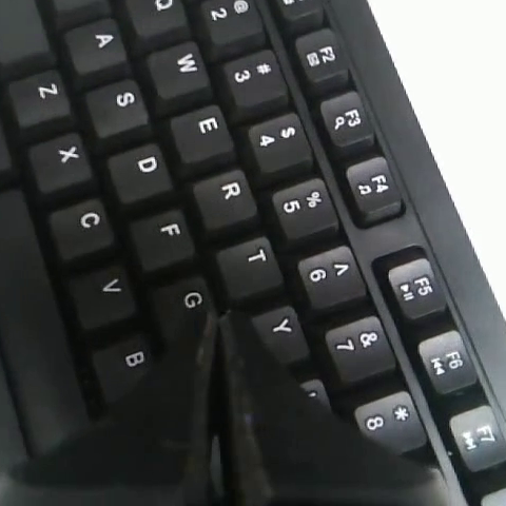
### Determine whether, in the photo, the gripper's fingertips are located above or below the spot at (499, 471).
In the photo, the gripper's fingertips are above the spot at (499, 471).

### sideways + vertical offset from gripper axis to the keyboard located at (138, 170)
Shift 2.1 cm to the left and 4.0 cm up.

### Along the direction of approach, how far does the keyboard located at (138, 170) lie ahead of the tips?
3.6 cm in the pointing direction.

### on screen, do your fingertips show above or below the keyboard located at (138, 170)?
In the image, the fingertips are below the keyboard located at (138, 170).

